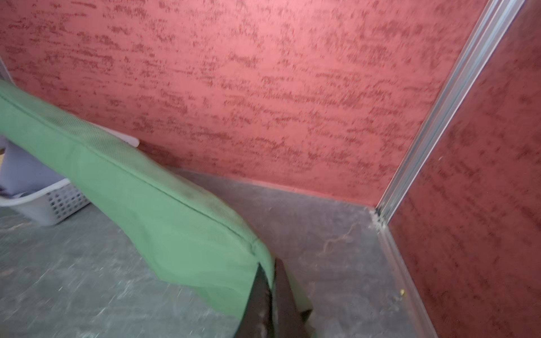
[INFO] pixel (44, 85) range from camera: 22 in.
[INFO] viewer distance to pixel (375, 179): 22 in.
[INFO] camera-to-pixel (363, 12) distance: 15 in.
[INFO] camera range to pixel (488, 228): 12 in.
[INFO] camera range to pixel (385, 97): 18 in.
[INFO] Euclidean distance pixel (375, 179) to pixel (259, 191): 14 in.
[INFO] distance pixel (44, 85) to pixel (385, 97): 38 in.
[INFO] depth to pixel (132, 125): 23 in.
